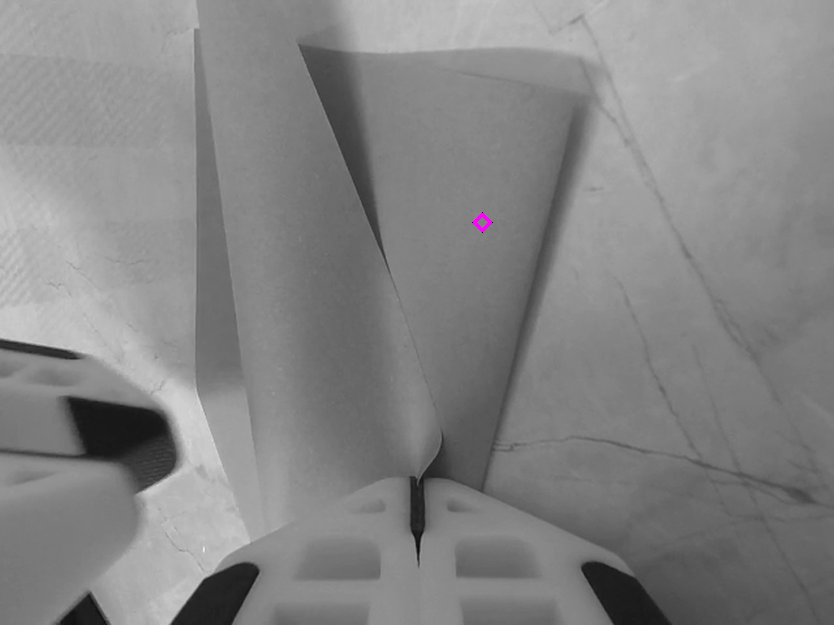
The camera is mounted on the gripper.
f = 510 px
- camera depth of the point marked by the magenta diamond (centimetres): 7.1
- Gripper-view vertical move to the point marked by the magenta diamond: up
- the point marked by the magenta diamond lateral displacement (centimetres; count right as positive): 0.8
